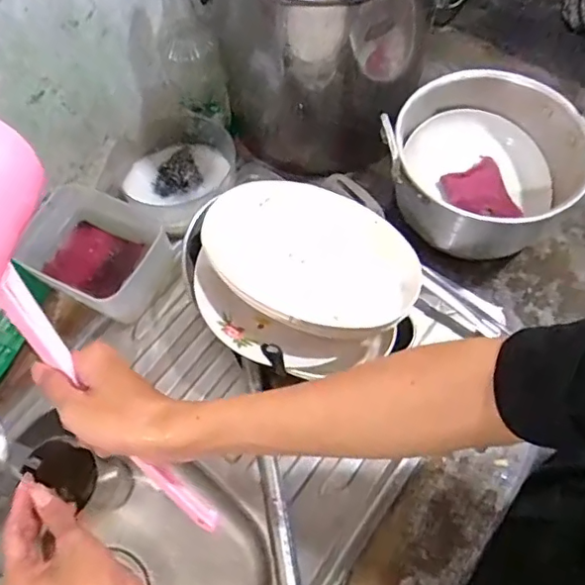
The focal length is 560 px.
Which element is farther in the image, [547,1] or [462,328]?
[547,1]

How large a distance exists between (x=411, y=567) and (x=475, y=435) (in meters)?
0.24

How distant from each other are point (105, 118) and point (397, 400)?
19.69 inches

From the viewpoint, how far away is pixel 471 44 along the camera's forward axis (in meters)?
0.84

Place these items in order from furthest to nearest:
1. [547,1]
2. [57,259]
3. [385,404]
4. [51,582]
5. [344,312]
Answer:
[547,1]
[57,259]
[344,312]
[51,582]
[385,404]

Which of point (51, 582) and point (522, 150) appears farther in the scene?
point (522, 150)

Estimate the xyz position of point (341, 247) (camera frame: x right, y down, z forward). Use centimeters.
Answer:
(5.2, -4.9, 59.8)

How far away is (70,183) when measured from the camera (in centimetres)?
67.2

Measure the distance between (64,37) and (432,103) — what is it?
0.44m

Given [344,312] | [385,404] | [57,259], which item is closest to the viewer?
[385,404]

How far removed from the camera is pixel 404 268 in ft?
1.91

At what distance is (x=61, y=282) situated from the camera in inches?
25.57

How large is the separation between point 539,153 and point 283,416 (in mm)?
509

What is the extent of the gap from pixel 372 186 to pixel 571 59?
382mm

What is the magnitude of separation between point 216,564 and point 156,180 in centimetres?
47.9

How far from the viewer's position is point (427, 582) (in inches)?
21.85

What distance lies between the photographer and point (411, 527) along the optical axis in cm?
58.0

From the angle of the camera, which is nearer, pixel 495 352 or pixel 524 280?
pixel 495 352

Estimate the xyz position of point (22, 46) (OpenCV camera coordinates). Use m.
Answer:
(-0.264, -0.241, 0.519)

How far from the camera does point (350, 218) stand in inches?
23.30

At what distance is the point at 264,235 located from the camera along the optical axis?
2.022 ft

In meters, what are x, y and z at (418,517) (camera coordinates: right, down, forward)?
(0.126, 0.224, 0.584)

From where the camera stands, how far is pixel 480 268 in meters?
0.69
